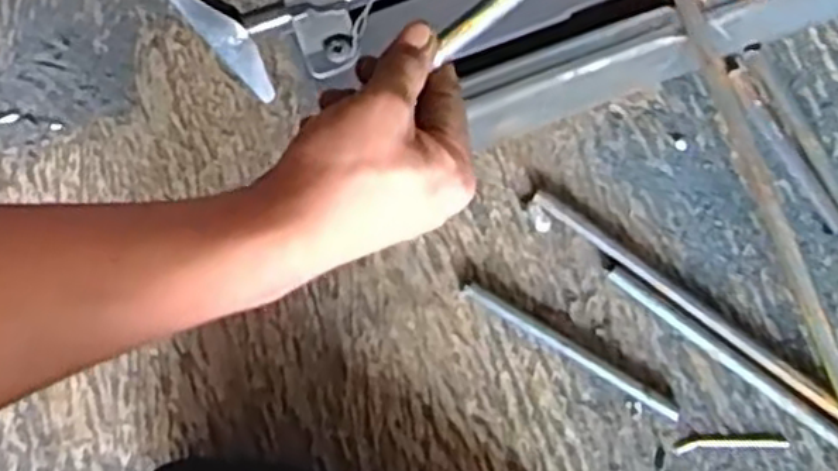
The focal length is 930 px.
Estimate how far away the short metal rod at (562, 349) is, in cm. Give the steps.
Edge pixels: (462, 286), (679, 416)
Physical size ≈ 16.1 cm
Size in the image = √((679 − 462)² + (416 − 286)²) = 253 px
Distance = focal length × physical size ÷ size in the image = 930 × 16.1 ÷ 253 = 59.2 cm
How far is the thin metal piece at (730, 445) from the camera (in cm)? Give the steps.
Edge pixels: (672, 448), (788, 440)
Physical size ≈ 7.3 cm
Size in the image = √((788 − 672)² + (448 − 440)²) = 116 px
Distance = focal length × physical size ÷ size in the image = 930 × 7.3 ÷ 116 = 58.5 cm
